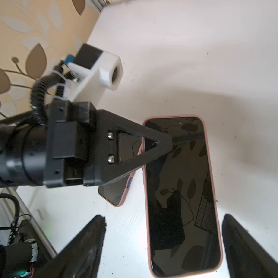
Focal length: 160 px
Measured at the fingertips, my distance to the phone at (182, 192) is 0.07 metres.
